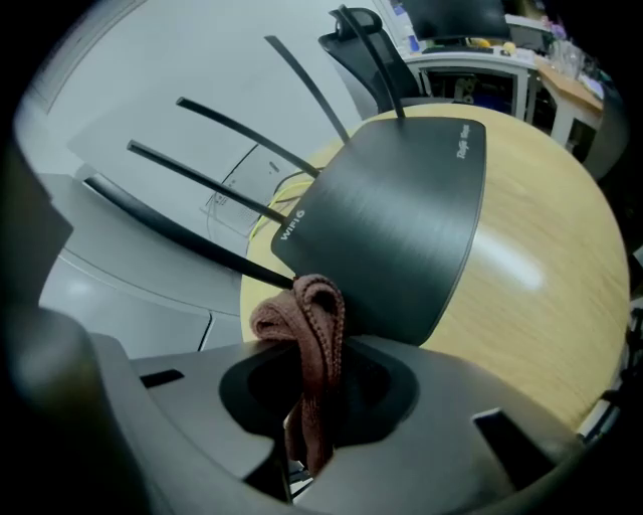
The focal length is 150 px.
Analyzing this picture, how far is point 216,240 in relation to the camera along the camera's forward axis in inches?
20.98

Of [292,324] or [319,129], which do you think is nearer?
[292,324]

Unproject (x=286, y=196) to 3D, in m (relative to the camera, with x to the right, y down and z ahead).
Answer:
(-0.069, -0.112, 0.279)

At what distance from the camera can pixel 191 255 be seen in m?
0.61

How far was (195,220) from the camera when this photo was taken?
44.7 centimetres

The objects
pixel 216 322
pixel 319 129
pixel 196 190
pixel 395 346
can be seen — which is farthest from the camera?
pixel 319 129

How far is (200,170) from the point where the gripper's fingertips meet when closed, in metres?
0.58

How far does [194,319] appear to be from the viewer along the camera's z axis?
11.60 inches

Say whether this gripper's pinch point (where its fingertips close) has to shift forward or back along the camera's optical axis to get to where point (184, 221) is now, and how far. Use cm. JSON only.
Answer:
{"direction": "forward", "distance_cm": 31.6}

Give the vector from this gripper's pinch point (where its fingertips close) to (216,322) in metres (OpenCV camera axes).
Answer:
(-0.279, 0.131, 0.233)

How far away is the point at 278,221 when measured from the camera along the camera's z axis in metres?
0.18

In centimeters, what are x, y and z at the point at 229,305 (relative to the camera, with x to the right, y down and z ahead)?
(-31.9, 17.5, 45.9)

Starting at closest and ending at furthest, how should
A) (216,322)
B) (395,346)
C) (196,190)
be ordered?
(395,346)
(216,322)
(196,190)

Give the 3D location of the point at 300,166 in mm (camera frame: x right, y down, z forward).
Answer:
(-28, -113, 179)

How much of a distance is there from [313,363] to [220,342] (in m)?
0.45

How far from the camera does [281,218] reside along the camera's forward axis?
18.5cm

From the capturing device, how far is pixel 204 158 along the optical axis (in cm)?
36.9

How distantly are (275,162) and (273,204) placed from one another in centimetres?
32.7

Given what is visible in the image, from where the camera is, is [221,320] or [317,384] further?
[221,320]

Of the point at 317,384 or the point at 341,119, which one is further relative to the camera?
the point at 341,119

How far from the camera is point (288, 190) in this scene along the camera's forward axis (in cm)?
28.6

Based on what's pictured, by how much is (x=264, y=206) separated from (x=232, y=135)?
0.46 meters

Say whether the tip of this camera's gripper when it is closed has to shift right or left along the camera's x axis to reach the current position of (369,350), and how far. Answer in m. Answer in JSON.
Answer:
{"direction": "right", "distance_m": 0.031}

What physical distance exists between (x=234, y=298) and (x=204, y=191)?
0.41 meters

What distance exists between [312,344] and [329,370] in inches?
0.88

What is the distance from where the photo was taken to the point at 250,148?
0.44m
